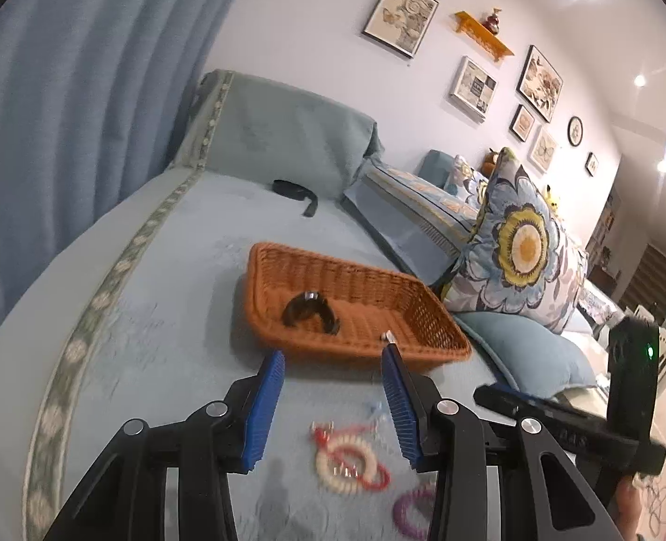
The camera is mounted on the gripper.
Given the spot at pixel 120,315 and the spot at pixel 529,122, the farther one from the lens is the spot at pixel 529,122.
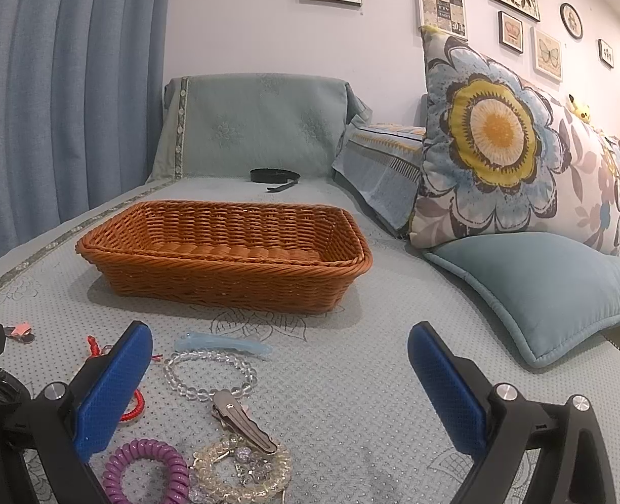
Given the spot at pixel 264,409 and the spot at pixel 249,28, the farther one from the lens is the spot at pixel 249,28.
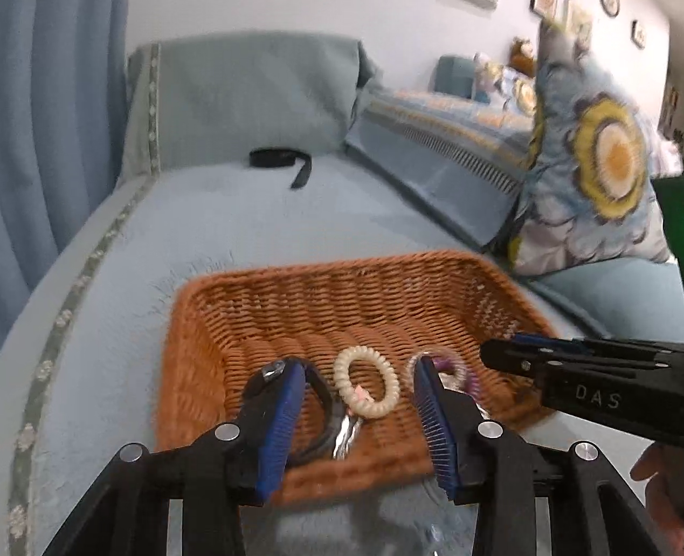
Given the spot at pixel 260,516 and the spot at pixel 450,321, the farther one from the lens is the spot at pixel 450,321.
